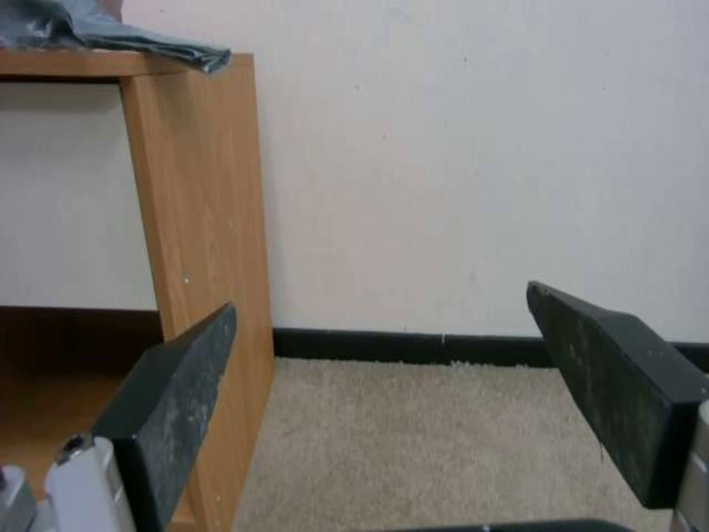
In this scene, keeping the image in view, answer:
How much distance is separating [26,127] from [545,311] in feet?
1.22

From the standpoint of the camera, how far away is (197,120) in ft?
1.20

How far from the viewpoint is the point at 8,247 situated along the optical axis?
12.46 inches

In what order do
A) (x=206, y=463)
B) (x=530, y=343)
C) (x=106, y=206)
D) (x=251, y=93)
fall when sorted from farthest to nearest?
(x=530, y=343) → (x=251, y=93) → (x=206, y=463) → (x=106, y=206)

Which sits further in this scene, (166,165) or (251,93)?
(251,93)

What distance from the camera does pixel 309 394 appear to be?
658mm

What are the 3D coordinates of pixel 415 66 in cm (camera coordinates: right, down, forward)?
(9.5, -23.6, 56.4)

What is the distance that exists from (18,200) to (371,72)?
17.83 inches

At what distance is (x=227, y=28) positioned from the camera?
555 millimetres

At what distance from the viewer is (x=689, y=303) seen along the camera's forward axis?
2.198 ft

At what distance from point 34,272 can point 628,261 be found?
0.86 meters

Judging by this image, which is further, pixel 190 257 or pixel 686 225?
pixel 686 225

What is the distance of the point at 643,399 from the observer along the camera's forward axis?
3.10 inches

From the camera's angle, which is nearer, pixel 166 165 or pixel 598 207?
pixel 166 165

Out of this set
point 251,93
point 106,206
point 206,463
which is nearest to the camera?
point 106,206

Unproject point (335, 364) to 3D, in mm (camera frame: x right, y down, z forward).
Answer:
(-39, 146, 719)

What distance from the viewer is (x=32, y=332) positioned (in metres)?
0.58

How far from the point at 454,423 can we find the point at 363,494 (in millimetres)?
191

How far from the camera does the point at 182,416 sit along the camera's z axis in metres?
0.09

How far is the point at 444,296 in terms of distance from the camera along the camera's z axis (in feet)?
2.24

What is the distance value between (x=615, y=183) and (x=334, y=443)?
0.58 meters

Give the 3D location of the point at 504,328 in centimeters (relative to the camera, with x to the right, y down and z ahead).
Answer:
(29.2, 9.0, 70.0)

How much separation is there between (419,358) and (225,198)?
1.465ft
